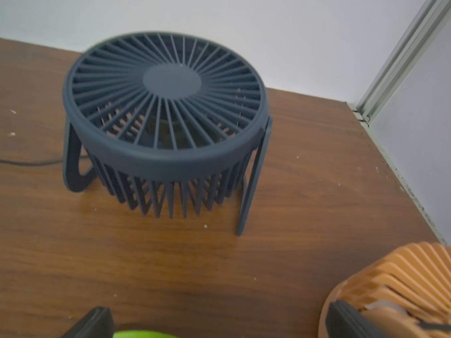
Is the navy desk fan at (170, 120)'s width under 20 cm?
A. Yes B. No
A
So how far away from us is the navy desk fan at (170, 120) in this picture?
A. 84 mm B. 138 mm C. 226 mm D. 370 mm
B
